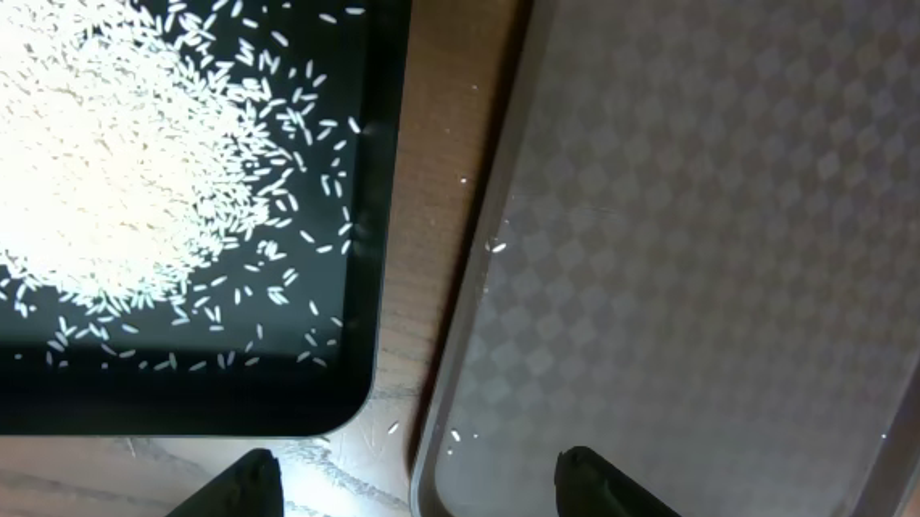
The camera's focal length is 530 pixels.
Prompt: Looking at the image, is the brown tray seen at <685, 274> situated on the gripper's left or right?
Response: right

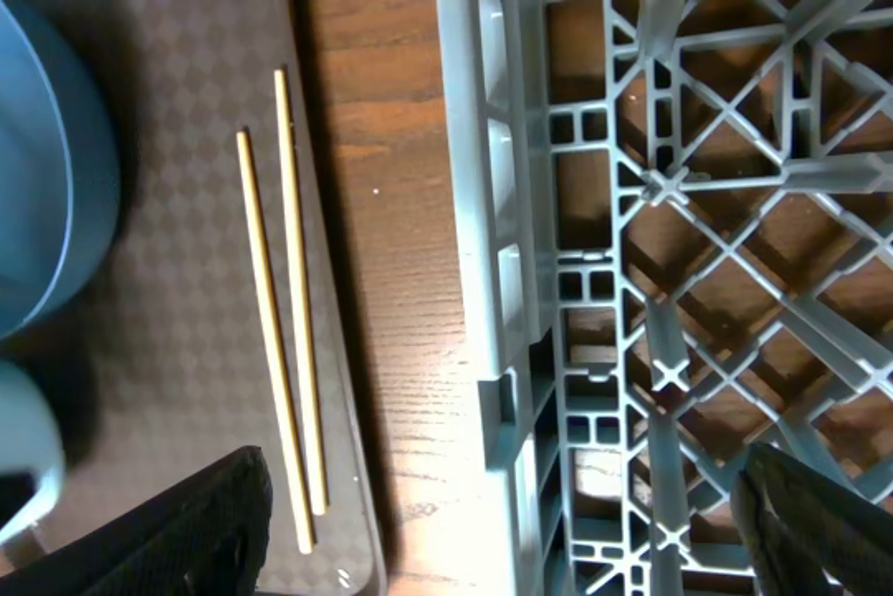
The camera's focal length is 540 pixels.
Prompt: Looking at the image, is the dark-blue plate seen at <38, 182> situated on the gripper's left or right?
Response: left

